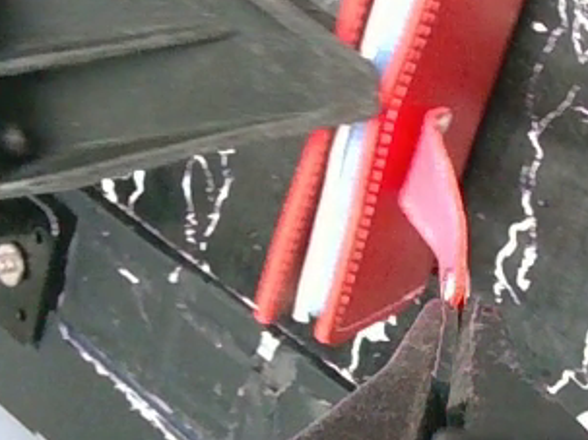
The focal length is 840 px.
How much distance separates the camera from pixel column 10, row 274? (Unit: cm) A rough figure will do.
~41cm.
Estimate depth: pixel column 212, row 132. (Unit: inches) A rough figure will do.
~7in.
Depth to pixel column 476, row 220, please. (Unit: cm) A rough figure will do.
~26cm.
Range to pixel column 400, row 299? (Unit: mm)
~223mm.
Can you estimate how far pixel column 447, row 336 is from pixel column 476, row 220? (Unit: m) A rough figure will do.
~0.14m.
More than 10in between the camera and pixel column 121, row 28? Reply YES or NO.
NO.
